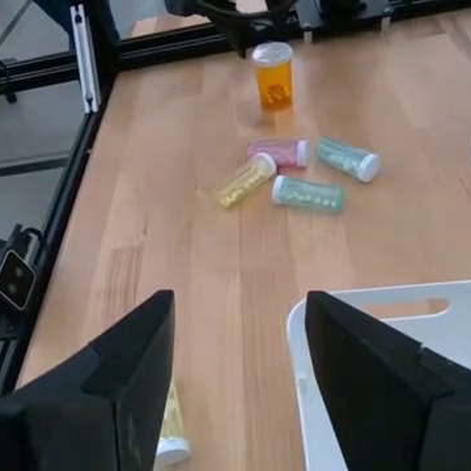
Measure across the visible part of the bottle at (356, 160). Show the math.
Physical size ≈ 6.8 cm
Endpoints: (318, 142), (377, 171)
Size in the image = √((377 - 318)² + (171 - 142)²) = 66 px
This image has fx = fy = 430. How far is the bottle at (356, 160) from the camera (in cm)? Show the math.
Depth = focal length × physical size / size in the image = 430 × 6.8 / 66 = 44.3 cm
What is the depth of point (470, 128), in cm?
43.7
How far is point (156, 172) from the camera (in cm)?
49.5
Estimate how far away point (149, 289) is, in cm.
38.4
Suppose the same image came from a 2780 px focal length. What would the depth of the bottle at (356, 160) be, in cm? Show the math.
Depth = focal length × physical size / size in the image = 2780 × 6.8 / 66 = 286.4 cm
